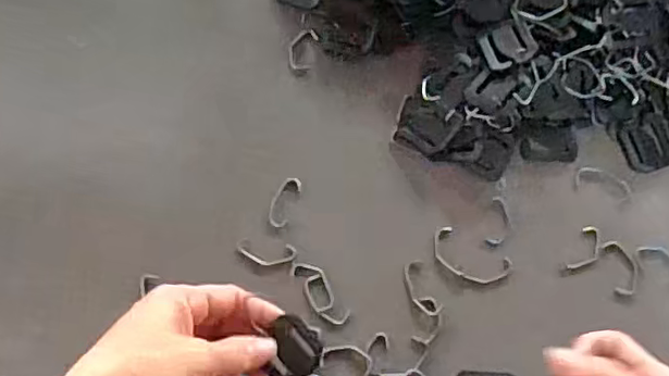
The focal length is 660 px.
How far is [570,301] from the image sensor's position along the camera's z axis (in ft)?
1.450

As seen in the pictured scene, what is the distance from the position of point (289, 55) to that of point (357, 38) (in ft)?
0.167

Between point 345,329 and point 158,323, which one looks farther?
point 345,329

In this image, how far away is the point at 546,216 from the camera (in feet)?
1.497

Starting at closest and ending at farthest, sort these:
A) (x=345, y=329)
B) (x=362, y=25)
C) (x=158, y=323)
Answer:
(x=158, y=323), (x=345, y=329), (x=362, y=25)

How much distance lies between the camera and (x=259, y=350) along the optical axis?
363 millimetres

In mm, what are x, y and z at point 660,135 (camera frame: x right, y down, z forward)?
(231, -37, 470)

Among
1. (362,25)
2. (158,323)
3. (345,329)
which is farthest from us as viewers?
(362,25)

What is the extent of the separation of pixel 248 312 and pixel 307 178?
117 mm

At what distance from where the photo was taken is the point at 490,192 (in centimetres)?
45.7

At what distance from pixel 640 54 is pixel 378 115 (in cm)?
19.1

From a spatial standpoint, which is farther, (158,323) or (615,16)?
(615,16)

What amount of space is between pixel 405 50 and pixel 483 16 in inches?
2.36

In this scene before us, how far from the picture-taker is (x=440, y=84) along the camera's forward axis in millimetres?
466

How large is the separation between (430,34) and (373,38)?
0.040 meters

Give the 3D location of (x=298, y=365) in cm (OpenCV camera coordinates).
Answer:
(-2.1, 10.4, 38.4)

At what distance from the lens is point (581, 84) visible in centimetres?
46.4

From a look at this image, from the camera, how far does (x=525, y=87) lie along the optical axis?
45.7cm

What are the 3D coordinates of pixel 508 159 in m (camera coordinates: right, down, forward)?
(0.121, -0.020, 0.461)

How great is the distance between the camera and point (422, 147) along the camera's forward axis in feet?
1.512

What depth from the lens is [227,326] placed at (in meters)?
0.364

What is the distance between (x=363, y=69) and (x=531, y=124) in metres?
0.124

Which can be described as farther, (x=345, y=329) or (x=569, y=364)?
(x=345, y=329)
